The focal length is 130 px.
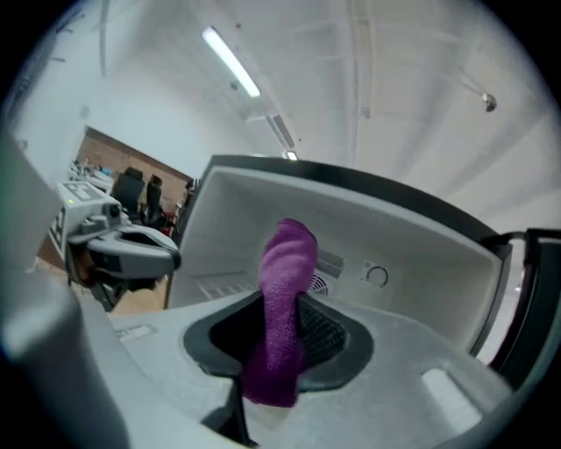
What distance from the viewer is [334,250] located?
0.943 feet

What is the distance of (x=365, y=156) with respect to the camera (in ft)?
9.475

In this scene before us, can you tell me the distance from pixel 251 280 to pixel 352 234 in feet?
0.866

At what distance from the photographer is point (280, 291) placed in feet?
0.317

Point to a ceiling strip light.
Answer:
[232, 62]

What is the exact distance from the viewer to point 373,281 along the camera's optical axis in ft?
0.773

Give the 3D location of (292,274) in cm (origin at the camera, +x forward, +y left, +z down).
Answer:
(10.4, -0.9, 4.2)

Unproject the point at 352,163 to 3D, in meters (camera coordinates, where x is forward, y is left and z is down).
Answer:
(3.381, -2.060, -1.739)

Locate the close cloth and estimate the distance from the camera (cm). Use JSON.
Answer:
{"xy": [282, 325], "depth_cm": 8.6}

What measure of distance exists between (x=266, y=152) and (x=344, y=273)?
4.207 metres

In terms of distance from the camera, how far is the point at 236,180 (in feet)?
0.638

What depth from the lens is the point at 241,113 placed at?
8.577 feet

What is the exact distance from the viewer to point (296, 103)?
7.165 feet

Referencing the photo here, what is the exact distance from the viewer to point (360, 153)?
284.5 centimetres

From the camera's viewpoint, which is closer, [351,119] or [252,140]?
[351,119]

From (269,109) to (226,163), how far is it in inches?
126.04

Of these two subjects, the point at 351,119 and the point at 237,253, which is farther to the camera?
the point at 351,119

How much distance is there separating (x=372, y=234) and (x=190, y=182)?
328.4 centimetres

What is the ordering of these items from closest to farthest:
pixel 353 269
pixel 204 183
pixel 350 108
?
pixel 204 183
pixel 353 269
pixel 350 108
